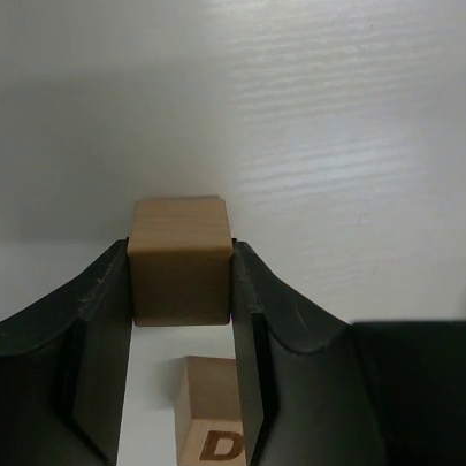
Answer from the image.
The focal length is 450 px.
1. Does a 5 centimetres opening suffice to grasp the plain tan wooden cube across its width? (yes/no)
Yes
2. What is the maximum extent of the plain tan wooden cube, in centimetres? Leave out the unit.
4
